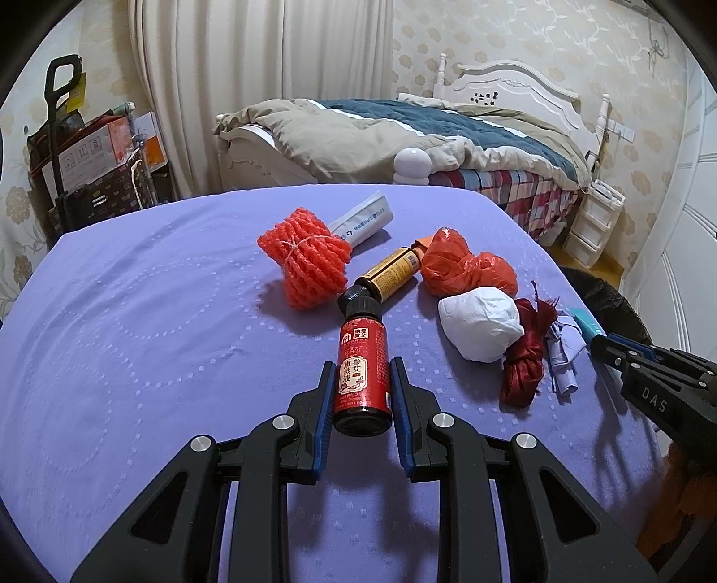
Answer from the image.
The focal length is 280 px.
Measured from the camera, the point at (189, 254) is twenty-three centimetres away.
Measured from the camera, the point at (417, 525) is nine centimetres away.
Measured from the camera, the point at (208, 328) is seventeen centimetres away.
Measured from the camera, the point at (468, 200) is thirty-five centimetres away.
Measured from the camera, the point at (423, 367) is sixteen centimetres away.
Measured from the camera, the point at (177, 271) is twenty-one centimetres away.
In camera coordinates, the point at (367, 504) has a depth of ten centimetres.
